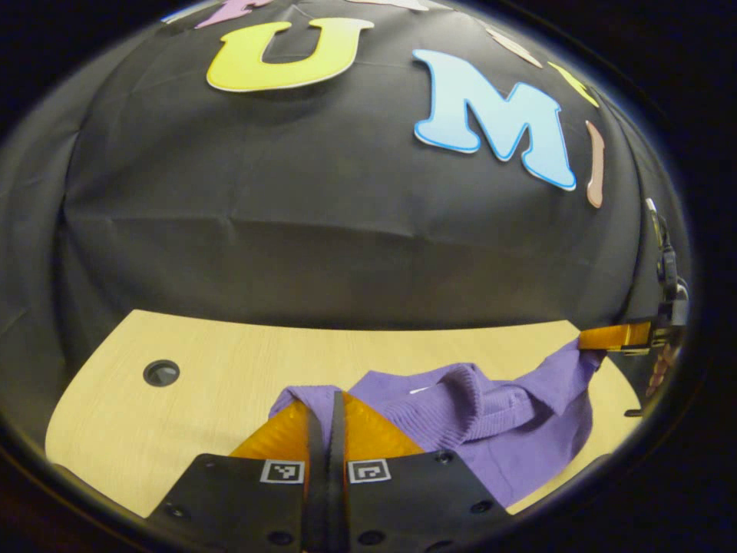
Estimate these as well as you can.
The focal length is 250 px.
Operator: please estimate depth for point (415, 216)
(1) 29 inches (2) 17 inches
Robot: 2
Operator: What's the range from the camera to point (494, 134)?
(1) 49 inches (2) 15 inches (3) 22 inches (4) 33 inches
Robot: 2
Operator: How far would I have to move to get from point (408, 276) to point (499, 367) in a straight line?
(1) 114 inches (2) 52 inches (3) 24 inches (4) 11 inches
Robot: 4
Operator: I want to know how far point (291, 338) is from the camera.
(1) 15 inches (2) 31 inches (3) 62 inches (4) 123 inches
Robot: 1
